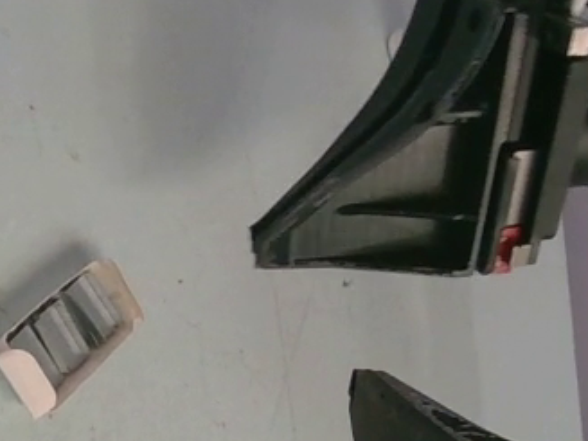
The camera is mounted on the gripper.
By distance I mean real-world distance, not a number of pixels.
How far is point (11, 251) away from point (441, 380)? About 349 millimetres apart.
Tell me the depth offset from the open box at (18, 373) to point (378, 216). It's 47 millimetres farther away.
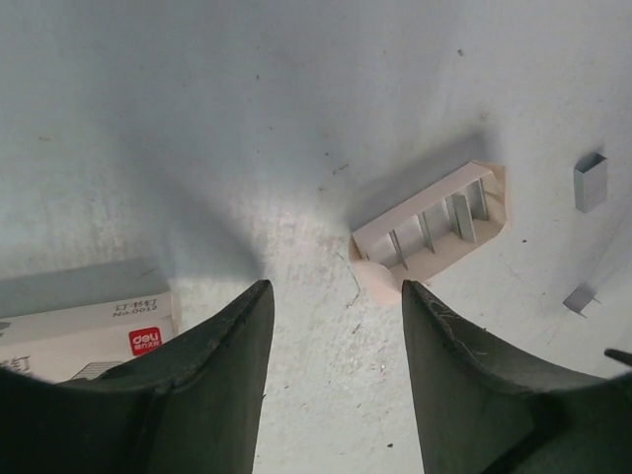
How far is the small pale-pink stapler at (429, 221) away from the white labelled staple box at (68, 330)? About 125 millimetres apart.
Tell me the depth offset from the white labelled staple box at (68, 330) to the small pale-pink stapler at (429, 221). It's 42 millimetres farther away.
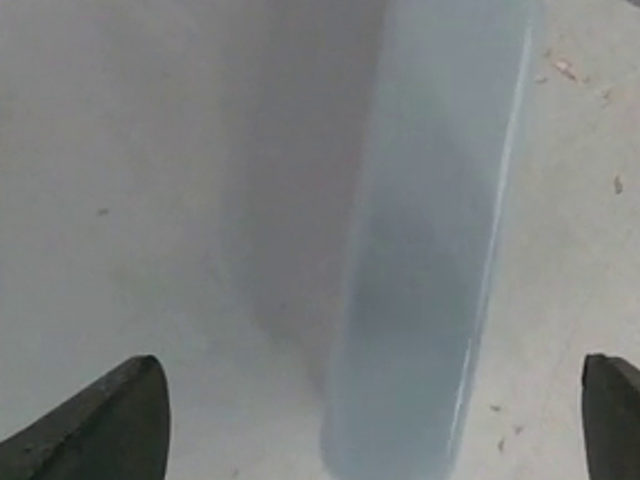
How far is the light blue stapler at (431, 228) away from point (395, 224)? About 7 millimetres apart.
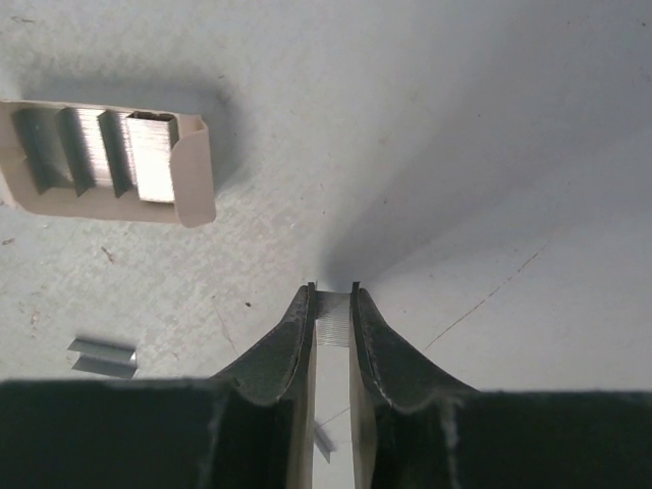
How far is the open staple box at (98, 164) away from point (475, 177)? About 117 millimetres apart.
